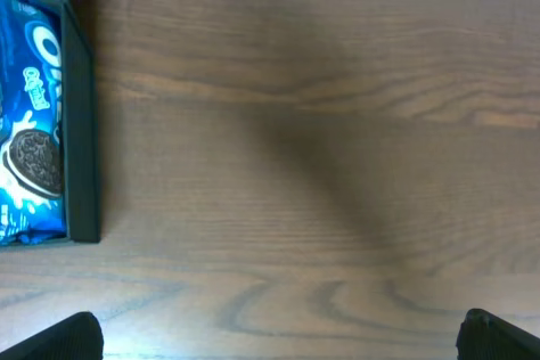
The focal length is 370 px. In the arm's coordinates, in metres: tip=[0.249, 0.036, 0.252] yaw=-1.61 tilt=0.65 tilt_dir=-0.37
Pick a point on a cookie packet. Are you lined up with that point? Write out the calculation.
Cookie packet: at (25, 221)
Spot straight below the gripper: (212, 288)
Offset right in the picture ≈ -0.124 m
Offset up in the picture ≈ 0.046 m
Picture right, in the arm's axes = (cos(yaw), sin(yaw)) = (cos(-1.61), sin(-1.61)) = (-0.039, -0.999)
Picture up, in the arm's axes = (-sin(yaw), cos(yaw)) = (0.999, -0.039)
Move = offset right × picture right + offset up × picture up = -0.124 × (-0.039, -0.999) + 0.046 × (0.999, -0.039) = (0.051, 0.122) m
New position = tip + move = (0.249, 0.036) + (0.051, 0.122) = (0.300, 0.158) m
Length of the move = √(0.051² + 0.122²) = 0.132 m
Lined up (within 0.02 m)? 0.132 ≥ 0.02, so no
